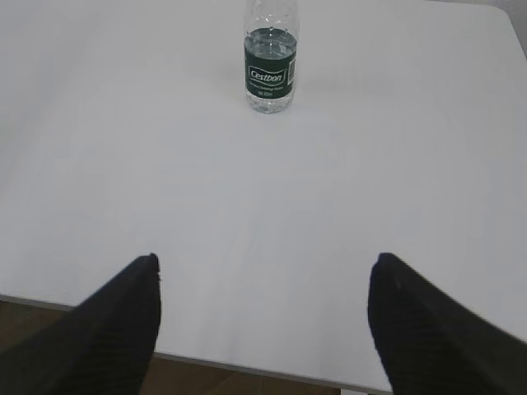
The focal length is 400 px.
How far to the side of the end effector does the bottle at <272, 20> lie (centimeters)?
Right by 1.7 cm.
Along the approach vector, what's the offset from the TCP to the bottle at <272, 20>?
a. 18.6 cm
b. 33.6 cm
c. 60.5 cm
b
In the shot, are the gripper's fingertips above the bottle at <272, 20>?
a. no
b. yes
a
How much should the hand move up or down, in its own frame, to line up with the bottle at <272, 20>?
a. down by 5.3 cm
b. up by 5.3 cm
b
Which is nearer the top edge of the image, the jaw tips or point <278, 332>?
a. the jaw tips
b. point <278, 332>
a
